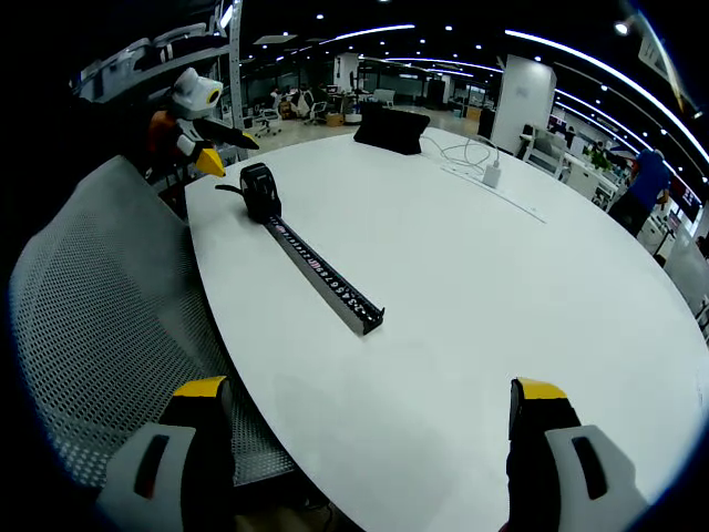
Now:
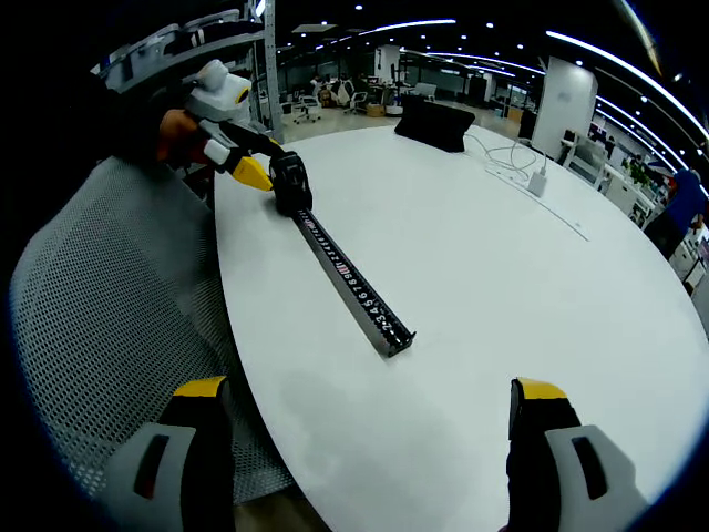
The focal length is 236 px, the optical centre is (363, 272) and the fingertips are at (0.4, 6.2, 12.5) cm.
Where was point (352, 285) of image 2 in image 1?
[324, 276]
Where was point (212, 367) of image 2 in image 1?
[197, 375]
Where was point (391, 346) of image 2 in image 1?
[364, 323]
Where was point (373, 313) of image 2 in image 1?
[346, 298]
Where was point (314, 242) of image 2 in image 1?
[285, 243]
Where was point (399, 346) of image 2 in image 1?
[371, 323]
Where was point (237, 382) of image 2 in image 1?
[233, 381]
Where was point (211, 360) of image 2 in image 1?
[195, 370]
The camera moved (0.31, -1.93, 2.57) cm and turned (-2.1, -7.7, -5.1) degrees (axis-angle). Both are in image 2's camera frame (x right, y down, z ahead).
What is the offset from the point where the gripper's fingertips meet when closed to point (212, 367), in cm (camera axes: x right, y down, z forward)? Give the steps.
Match in image 1: (197, 375)
Lens distortion: too large to triangulate
Estimated depth ≈ 17.3 cm
Right of the camera ≈ -14.1 cm
Down from the camera ≈ 8.8 cm
Offset = (right, down, depth) − fingertips = (-14.1, 8.8, 17.3) − (0.4, 6.2, 12.5) = (-14.5, 2.6, 4.8) cm
If I closed now, would that point be between the fingertips? no
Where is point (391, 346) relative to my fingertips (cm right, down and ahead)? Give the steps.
Match in image 1: (364, 323)
Lens distortion: small
With the camera's turn undone = (364, 323) rotated by (2.1, 7.7, 5.1) degrees = (392, 316)
Disparity in y = 316 − 346 = -30 px
Pixels from centre = 316 − 272 = 44 px
Depth = (focal length × move down − pixels from centre × move ahead) / disparity = (236 × (-1.93) − 44 × 2.57) / (-30) = (-455.48 − 113.08) / (-30) = -568.56 / (-30) = 19.0 cm
Right of the camera ≈ 2.3 cm
Down from the camera ≈ 6.2 cm
Offset = (right, down, depth) − fingertips = (2.3, 6.2, 19.0) − (0.4, 6.2, 12.5) = (1.9, 0.0, 6.5) cm
If I closed now, would that point be between the fingertips? no
